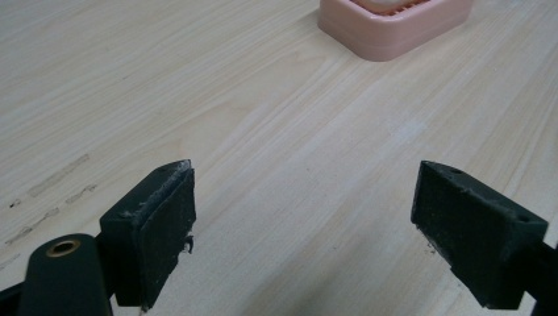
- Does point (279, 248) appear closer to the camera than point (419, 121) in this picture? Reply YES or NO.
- YES
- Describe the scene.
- Two dark, worn gripper fingers are spread open over a pale wood-grain surface. A pink plastic holder with something pale resting in it is partly visible at the top edge. The rest of the surface is mostly bare, with a few dark marks on the left.
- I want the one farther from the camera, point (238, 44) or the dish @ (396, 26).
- Between point (238, 44) and the dish @ (396, 26), the more distant from the lens is point (238, 44).
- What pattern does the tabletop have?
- It has a light wood-grain pattern running diagonally.
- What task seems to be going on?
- Possibly reaching for a pink holder
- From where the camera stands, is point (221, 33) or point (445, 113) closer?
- Looking at point (221, 33) and point (445, 113), what sits nearer the lens is point (445, 113).
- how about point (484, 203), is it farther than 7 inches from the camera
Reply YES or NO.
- NO
